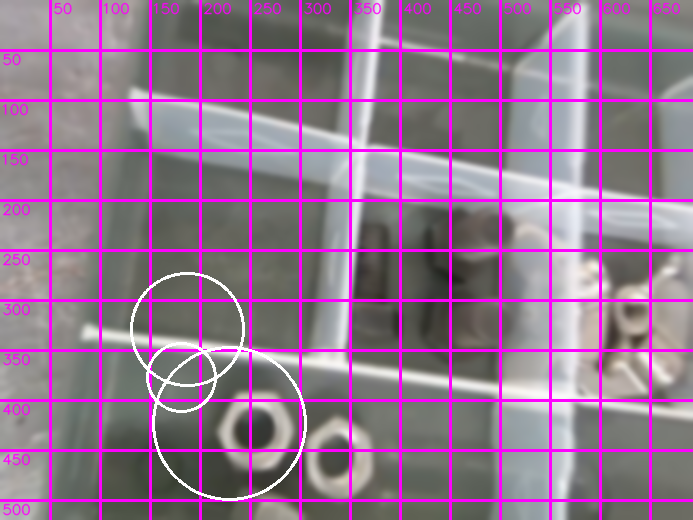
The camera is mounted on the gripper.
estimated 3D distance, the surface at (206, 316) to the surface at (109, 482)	60 millimeters.
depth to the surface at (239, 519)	228 millimeters.
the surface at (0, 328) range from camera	236 millimeters.
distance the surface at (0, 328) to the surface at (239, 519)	102 millimeters.
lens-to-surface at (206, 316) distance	248 millimeters.
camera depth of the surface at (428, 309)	265 millimeters.
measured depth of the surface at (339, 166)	231 millimeters.
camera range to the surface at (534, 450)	232 millimeters.
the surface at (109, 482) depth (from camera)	234 millimeters.
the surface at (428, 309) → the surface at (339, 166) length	67 millimeters.
